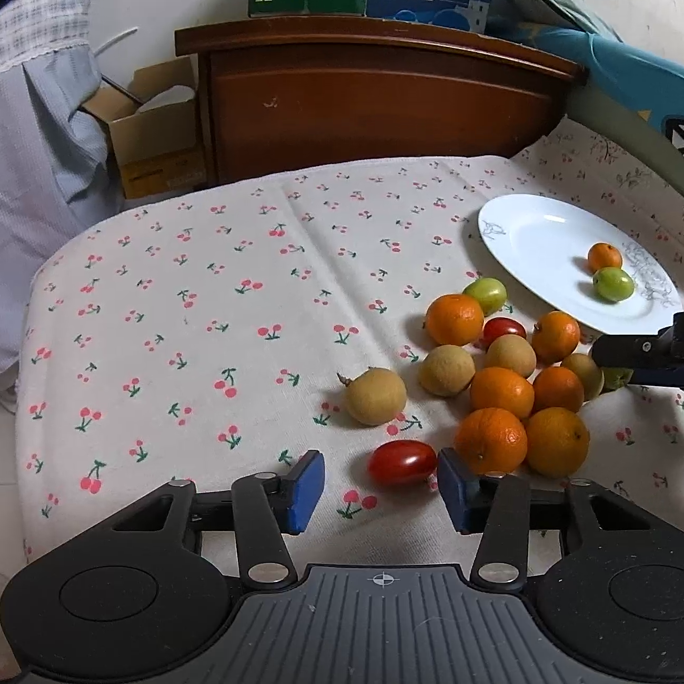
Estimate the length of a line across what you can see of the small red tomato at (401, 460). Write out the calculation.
True size ≈ 1.9 cm
Edge pixels: (401, 439), (403, 484)
Apparent size = √((403 - 401)² + (484 - 439)²) = 45 px
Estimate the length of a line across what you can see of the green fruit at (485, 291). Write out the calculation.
True size ≈ 2.4 cm
Edge pixels: (475, 280), (501, 307)
Apparent size = √((501 - 475)² + (307 - 280)²) = 37 px
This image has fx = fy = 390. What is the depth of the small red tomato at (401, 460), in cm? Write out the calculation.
Depth = focal length × true size / apparent size = 390 × 1.9 / 45 = 16.5 cm
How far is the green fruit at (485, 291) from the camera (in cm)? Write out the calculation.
Depth = focal length × true size / apparent size = 390 × 2.4 / 37 = 25.3 cm
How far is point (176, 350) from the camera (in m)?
0.203
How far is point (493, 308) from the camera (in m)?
0.244
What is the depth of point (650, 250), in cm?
35.6
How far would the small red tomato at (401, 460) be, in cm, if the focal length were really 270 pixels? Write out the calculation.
Depth = focal length × true size / apparent size = 270 × 1.9 / 45 = 11.4 cm
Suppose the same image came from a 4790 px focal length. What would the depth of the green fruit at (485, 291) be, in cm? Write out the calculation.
Depth = focal length × true size / apparent size = 4790 × 2.4 / 37 = 310.7 cm
